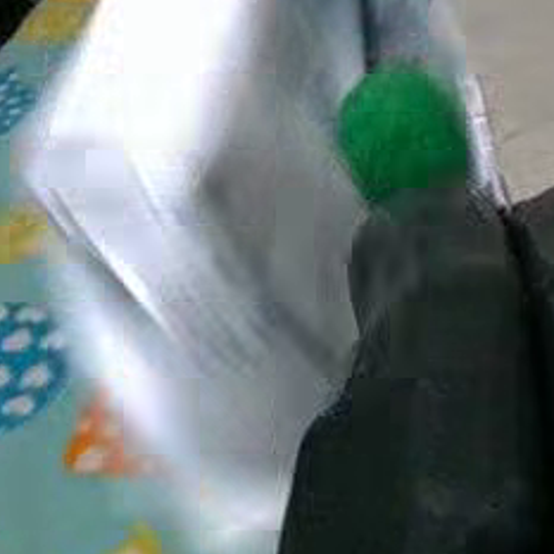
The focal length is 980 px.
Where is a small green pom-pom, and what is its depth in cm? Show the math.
Position in the image: (405, 141)
Edge pixels: (339, 144), (462, 117)
Span in the image = sqrt((462 - 339)^2 + (144 - 117)^2) = 126 px
True span ≈ 1.5 cm
Distance = focal length * true span / span in the image = 980 * 1.5 / 126 = 11.7 cm
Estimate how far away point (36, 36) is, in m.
0.979
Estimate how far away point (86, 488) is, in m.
0.550
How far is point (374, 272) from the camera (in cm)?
8.6
